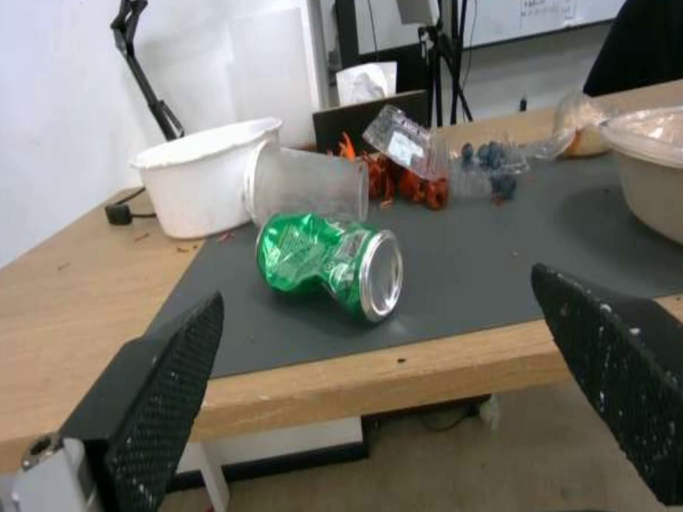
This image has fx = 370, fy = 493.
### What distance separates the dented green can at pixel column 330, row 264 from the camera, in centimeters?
29.7

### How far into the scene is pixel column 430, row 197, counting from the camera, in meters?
0.465

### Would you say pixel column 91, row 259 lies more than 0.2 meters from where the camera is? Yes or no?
yes

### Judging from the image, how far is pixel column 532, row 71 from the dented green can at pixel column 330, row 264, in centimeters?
293.1

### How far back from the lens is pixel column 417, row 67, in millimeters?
2456

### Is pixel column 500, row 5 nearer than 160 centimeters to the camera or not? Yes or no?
no

